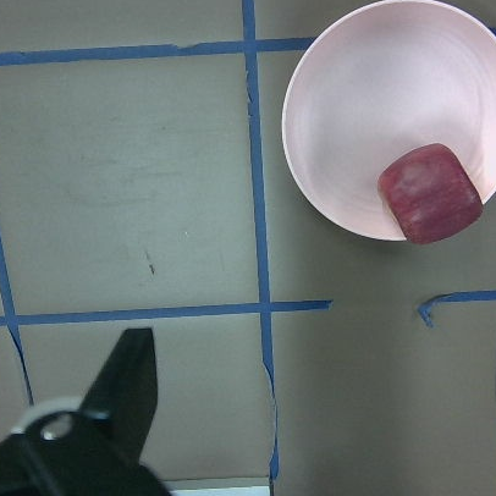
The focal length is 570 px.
Lining my fingers up with the plate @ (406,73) takes a sideways move of eight centimetres to the right.
In my own camera frame, to point at the plate I have to go up.
The remaining forward travel before the fingers are even with the plate is thirty-four centimetres.
